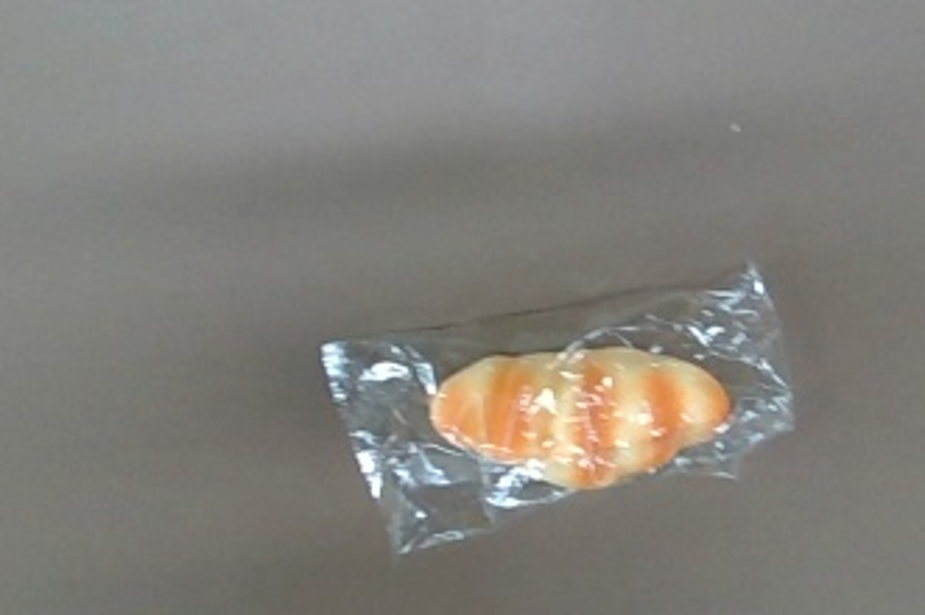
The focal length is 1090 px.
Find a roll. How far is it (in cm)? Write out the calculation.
Location: (568, 409)
Edge pixels: (438, 431), (730, 407)
Size in pixels = sqrt((730 - 438)^2 + (431 - 407)^2) = 293 px
Actual size: about 13.0 cm
Depth = focal length * actual size / size in pixels = 1090 * 13.0 / 293 = 48.4 cm
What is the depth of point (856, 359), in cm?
50.1
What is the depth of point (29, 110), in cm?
46.9
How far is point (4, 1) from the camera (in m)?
0.458
